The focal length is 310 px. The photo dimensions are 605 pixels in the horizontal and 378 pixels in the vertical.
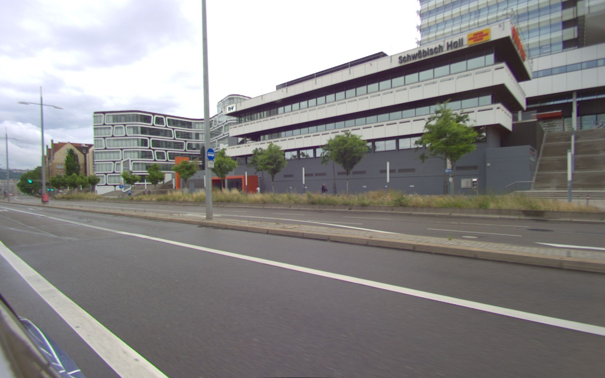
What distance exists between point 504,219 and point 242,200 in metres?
25.4

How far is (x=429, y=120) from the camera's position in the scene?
125 ft

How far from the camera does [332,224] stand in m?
15.9

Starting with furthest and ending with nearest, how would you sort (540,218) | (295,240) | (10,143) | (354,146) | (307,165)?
(10,143), (307,165), (354,146), (540,218), (295,240)

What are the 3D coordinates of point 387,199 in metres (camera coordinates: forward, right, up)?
(22.64, 6.45, -0.81)

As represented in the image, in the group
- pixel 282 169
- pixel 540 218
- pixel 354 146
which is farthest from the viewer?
pixel 282 169

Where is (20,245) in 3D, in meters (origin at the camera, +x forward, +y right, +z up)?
(10.99, -9.70, -1.96)

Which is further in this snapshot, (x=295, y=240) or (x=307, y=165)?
(x=307, y=165)

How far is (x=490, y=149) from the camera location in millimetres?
33931

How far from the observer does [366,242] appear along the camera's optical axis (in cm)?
843

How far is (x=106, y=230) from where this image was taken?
50.8 ft

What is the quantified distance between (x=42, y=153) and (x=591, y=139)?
69363 millimetres

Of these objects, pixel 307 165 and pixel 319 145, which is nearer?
pixel 319 145

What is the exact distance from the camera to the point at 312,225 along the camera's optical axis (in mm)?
15197

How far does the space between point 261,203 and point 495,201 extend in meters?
18.7

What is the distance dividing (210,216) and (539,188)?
32.0 m

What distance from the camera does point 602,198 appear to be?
85.7 feet

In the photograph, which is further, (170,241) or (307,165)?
(307,165)

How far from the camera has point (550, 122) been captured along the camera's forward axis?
5731 centimetres

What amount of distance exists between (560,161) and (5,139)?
304 feet

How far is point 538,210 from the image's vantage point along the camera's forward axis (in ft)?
51.3

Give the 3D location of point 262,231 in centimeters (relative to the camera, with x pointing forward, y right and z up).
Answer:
(1158, -130, -154)

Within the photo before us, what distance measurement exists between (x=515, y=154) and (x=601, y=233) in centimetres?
2522
